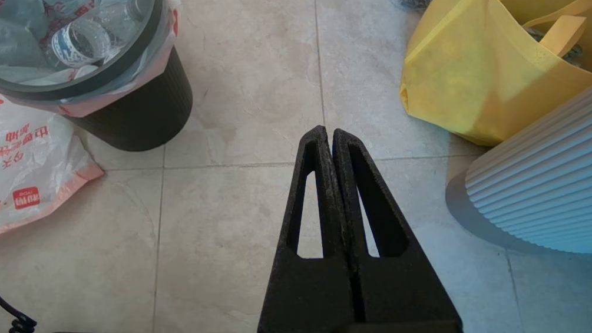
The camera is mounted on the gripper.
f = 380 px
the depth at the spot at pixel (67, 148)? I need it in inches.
27.1
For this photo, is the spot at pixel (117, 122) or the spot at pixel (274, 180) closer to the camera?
spot at pixel (117, 122)
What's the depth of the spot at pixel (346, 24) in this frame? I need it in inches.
31.4
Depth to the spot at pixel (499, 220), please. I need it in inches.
22.3
